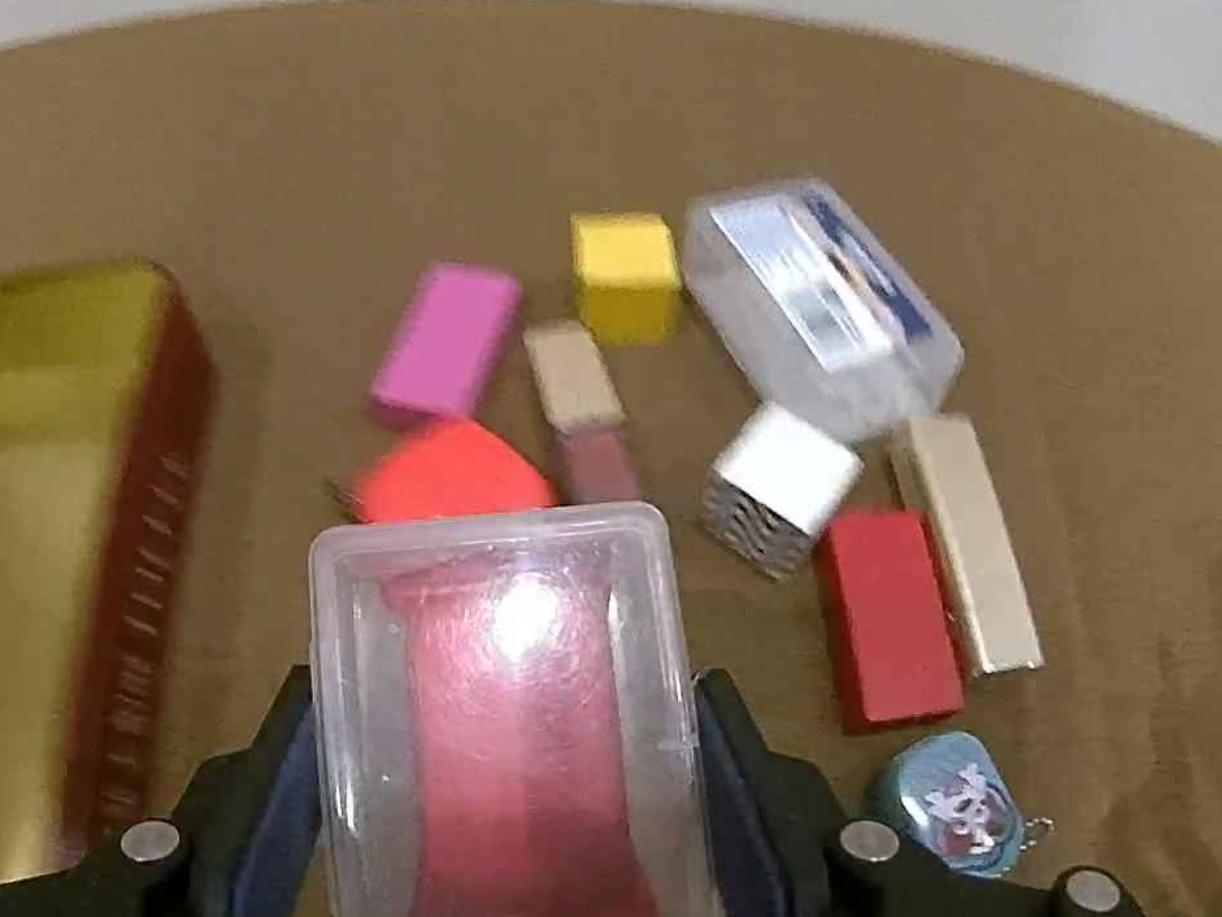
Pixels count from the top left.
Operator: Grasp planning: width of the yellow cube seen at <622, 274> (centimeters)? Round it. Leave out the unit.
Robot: 3
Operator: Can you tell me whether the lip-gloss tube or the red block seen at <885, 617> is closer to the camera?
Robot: red block
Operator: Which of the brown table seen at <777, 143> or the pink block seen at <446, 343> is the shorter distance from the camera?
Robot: pink block
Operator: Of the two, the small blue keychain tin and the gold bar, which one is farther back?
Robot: gold bar
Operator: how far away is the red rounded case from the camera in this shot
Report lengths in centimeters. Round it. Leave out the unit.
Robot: 23
